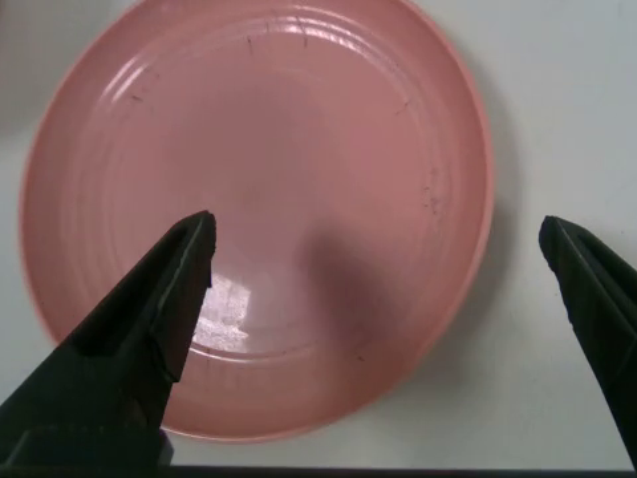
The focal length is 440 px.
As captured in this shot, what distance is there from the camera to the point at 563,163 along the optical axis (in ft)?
0.553

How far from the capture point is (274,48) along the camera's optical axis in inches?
7.26

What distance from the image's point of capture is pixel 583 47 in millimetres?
177

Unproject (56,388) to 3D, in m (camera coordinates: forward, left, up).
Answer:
(0.069, 0.040, -0.023)

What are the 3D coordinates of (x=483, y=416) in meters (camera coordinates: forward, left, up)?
(0.155, -0.061, -0.065)

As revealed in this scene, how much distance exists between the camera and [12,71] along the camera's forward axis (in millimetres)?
232

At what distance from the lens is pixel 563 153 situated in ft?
0.556

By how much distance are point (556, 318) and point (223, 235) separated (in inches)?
5.44

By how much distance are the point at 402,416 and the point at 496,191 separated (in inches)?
3.76

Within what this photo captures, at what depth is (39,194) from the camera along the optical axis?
182mm

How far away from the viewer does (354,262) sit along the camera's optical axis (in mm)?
175

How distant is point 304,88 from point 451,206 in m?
0.082

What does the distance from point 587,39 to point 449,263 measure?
0.119m

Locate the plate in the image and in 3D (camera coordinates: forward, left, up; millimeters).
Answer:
[258,211], at (189, 26, 12)

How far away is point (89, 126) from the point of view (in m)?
0.190
